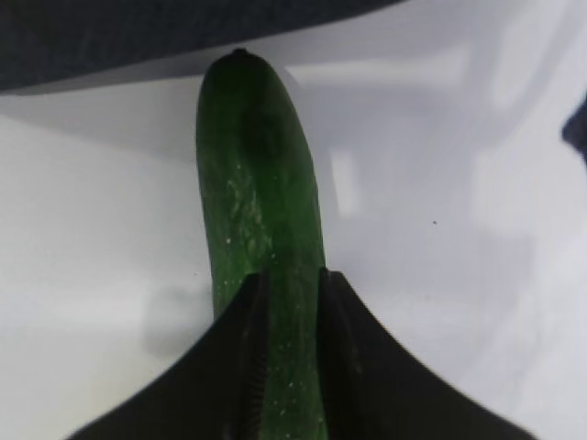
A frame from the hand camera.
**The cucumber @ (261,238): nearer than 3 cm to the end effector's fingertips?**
Yep

